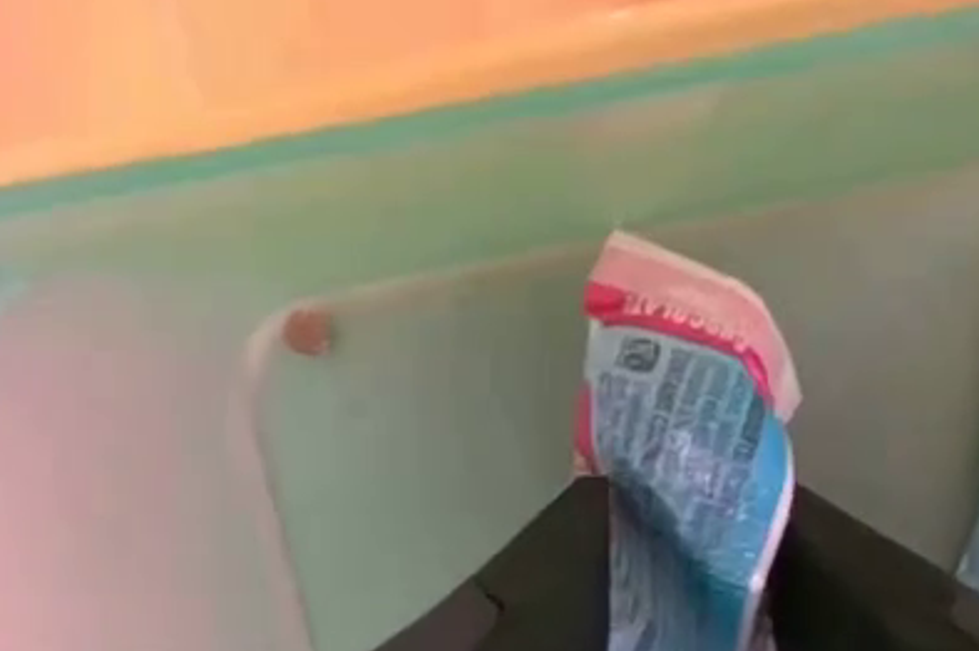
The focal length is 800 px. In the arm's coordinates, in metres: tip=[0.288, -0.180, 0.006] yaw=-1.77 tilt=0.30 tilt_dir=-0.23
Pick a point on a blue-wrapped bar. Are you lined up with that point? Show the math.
Blue-wrapped bar: pixel (684, 490)
Where the gripper would land: (686, 536)
Offset right in the image ≈ -0.002 m
Offset up in the image ≈ 0.009 m
Image right, in the arm's axes = (cos(yaw), sin(yaw)) = (cos(-1.77), sin(-1.77)) = (-0.198, -0.980)
Image up, in the arm's axes = (-sin(yaw), cos(yaw)) = (0.980, -0.198)
Move = offset right × image right + offset up × image up = -0.002 × (-0.198, -0.980) + 0.009 × (0.980, -0.198) = (0.009, 0.000) m
Target = tip + move = (0.288, -0.180) + (0.009, 0.000) = (0.297, -0.180) m
Distance to move = √(0.009² + 0.000²) = 0.009 m
Lined up (within 0.02 m)? 0.009 < 0.02, so yes
